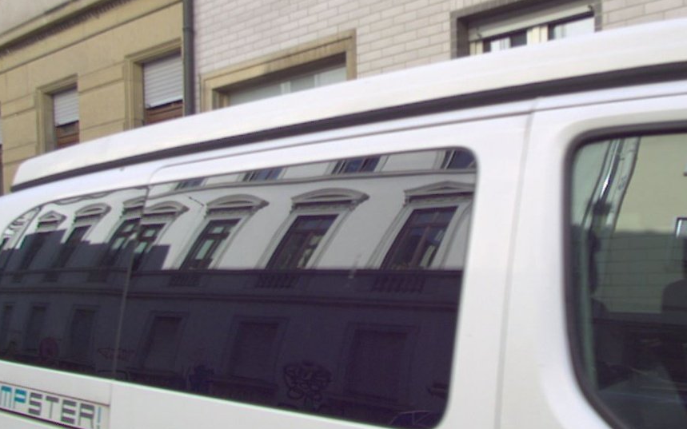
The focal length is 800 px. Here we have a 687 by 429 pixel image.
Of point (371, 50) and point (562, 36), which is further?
point (371, 50)

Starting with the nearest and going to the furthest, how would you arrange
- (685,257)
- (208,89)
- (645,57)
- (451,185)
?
(685,257), (645,57), (451,185), (208,89)

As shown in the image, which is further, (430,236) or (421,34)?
(421,34)

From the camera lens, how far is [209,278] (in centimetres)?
222

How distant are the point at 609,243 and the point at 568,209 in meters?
0.10

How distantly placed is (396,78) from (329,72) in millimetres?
243

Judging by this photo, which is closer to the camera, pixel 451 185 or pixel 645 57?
pixel 645 57

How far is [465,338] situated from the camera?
9.03ft

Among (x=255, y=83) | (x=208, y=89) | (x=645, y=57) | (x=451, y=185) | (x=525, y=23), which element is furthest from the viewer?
(x=208, y=89)

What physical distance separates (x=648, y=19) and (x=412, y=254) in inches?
22.3

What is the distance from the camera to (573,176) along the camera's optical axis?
1402 millimetres

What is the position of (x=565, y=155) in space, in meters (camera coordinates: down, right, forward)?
(-0.10, 0.39, 1.41)

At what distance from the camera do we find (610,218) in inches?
53.2

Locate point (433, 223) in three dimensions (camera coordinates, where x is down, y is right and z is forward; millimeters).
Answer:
(19, 184, 1609)

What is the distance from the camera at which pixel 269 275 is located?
172 cm

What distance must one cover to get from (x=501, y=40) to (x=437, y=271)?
0.59 metres

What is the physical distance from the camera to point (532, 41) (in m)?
1.39

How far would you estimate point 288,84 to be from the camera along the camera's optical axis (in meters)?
1.72

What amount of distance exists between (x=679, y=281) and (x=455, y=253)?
0.36 meters

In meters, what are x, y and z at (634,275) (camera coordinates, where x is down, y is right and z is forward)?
(0.10, 0.49, 1.31)

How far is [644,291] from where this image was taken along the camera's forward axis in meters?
1.27

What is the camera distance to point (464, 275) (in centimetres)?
151

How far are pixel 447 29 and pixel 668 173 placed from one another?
501 millimetres
